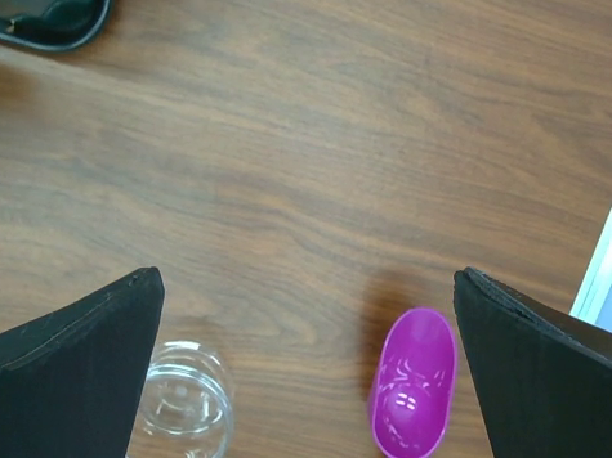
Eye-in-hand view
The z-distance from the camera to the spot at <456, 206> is 38.9 centimetres.
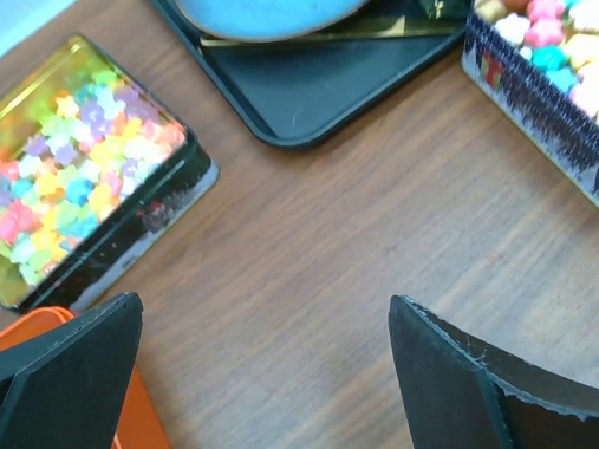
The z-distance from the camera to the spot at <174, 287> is 32.9 centimetres.
